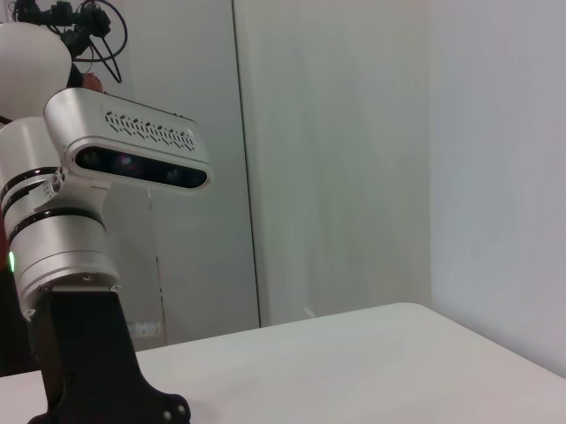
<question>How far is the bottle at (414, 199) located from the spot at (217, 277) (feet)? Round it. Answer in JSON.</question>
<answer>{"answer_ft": null}</answer>
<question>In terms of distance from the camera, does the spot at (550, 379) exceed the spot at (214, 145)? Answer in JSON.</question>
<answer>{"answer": false}</answer>
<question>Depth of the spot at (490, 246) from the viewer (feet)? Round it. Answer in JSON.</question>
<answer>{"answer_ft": 2}</answer>
